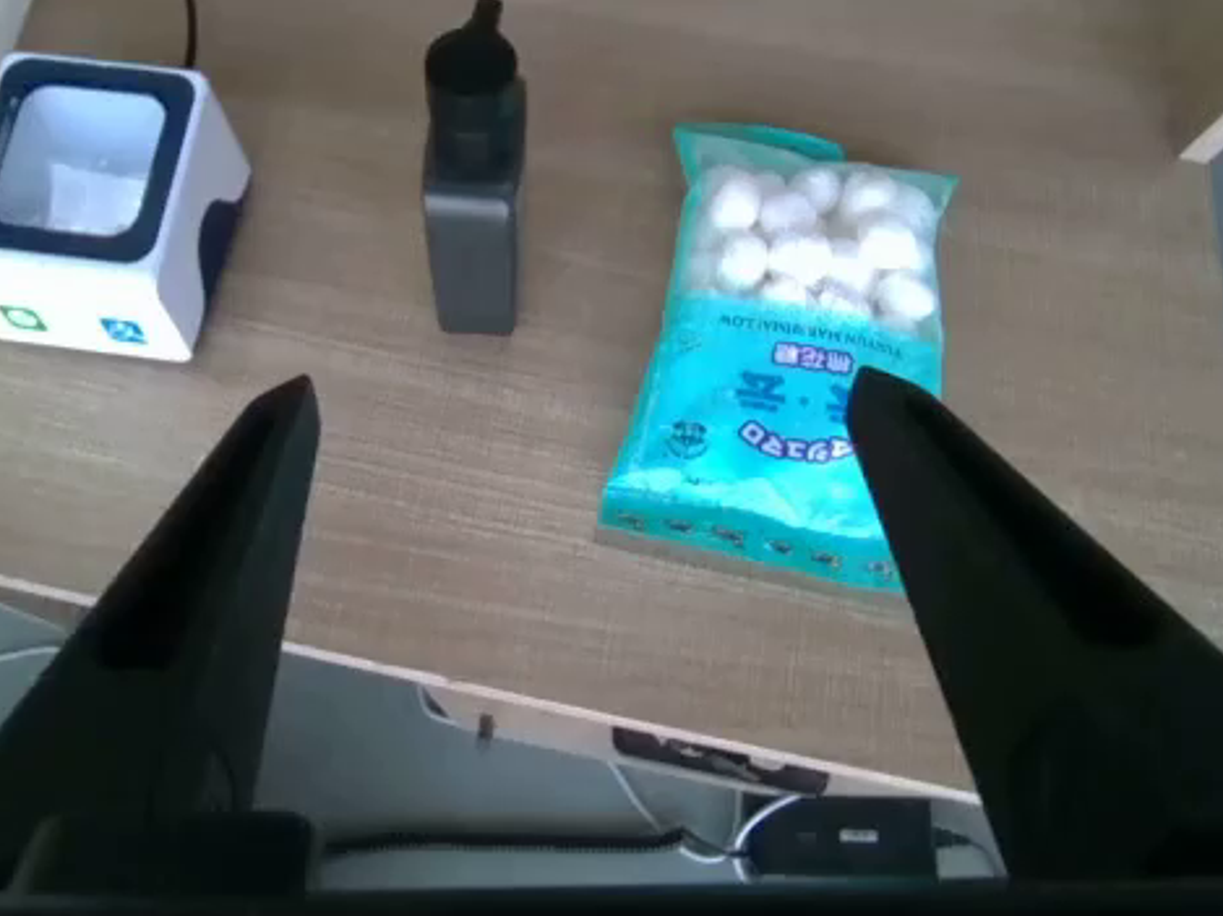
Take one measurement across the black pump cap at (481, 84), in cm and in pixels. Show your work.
Real size ≈ 2.9 cm
Edges: (429, 89), (518, 81)
Apparent size = √((518 - 429)² + (89 - 81)²) = 89 px
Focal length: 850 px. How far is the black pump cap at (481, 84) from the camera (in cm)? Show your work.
Distance = focal length · real size / apparent size = 850 · 2.9 / 89 = 27.7 cm
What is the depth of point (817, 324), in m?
0.361
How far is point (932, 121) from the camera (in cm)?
45.4
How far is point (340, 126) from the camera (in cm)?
44.6
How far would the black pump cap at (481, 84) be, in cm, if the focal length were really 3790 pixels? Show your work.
Distance = focal length · real size / apparent size = 3790 · 2.9 / 89 = 123.5 cm
